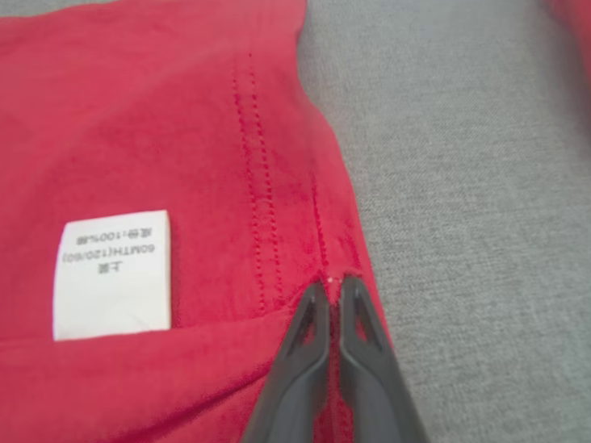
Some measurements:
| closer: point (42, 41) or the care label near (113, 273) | care label near (113, 273) |
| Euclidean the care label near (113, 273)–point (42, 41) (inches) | 5 |
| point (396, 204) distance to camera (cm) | 12 |
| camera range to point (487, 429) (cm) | 8 |
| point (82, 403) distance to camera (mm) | 92 |
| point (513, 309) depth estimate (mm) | 97 |
